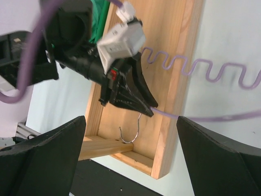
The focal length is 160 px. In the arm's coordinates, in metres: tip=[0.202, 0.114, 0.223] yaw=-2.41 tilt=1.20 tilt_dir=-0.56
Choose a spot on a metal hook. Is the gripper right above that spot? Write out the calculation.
Metal hook: pixel (138, 129)
Spot straight below the gripper: (193, 125)
Offset right in the image ≈ -0.127 m
Offset up in the image ≈ -0.004 m
Image right, in the arm's axes = (cos(yaw), sin(yaw)) = (cos(-2.41), sin(-2.41)) = (-0.744, -0.668)
Image up, in the arm's axes = (-sin(yaw), cos(yaw)) = (0.668, -0.744)
Move = offset right × image right + offset up × image up = -0.127 × (-0.744, -0.668) + (-0.004) × (0.668, -0.744) = (0.092, 0.088) m
Target = tip + move = (0.202, 0.114) + (0.092, 0.088) = (0.294, 0.202) m
Distance to move = √(0.092² + 0.088²) = 0.127 m
Lined up (within 0.02 m)? 0.127 ≥ 0.02, so no
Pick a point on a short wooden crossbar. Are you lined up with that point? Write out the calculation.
Short wooden crossbar: pixel (104, 147)
Spot straight below the gripper: (193, 125)
Offset right in the image ≈ -0.145 m
Offset up in the image ≈ -0.040 m
Image right, in the arm's axes = (cos(yaw), sin(yaw)) = (cos(-2.41), sin(-2.41)) = (-0.744, -0.668)
Image up, in the arm's axes = (-sin(yaw), cos(yaw)) = (0.668, -0.744)
Move = offset right × image right + offset up × image up = -0.145 × (-0.744, -0.668) + (-0.040) × (0.668, -0.744) = (0.081, 0.127) m
Target = tip + move = (0.202, 0.114) + (0.081, 0.127) = (0.283, 0.241) m
Distance to move = √(0.081² + 0.127²) = 0.151 m
Lined up (within 0.02 m)? 0.151 ≥ 0.02, so no
